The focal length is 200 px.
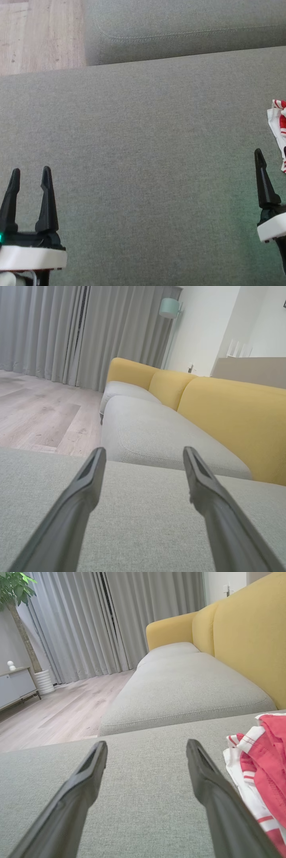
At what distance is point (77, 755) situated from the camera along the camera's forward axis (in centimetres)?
38.1

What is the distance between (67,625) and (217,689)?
11.987 ft

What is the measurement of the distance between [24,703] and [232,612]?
2.98 meters

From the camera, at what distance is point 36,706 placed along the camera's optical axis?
8.603 ft

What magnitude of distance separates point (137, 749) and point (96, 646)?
3629mm

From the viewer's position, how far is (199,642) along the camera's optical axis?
1.96 meters

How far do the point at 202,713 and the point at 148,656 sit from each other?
62.09 inches

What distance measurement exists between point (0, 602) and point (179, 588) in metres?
2.62

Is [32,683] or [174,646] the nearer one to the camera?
[174,646]

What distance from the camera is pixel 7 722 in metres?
2.22

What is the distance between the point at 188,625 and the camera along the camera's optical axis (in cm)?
252.8

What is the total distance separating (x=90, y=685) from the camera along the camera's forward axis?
123.58 inches

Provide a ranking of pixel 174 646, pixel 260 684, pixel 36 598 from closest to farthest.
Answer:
pixel 260 684 → pixel 174 646 → pixel 36 598

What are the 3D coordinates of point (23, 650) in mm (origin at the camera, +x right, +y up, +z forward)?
(-1905, 1022, 3190)

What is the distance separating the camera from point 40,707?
252.8 centimetres

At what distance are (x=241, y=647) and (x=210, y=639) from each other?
2.396 feet

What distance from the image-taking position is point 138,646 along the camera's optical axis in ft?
11.72

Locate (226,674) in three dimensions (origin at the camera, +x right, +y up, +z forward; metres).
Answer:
(0.329, 0.159, 0.778)

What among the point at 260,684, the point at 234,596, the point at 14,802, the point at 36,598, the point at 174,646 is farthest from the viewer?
the point at 36,598

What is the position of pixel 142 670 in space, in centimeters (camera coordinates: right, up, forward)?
(-0.4, 28.1, 126.7)

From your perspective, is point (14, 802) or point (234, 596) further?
point (234, 596)

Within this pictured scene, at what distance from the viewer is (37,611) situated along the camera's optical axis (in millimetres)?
3524
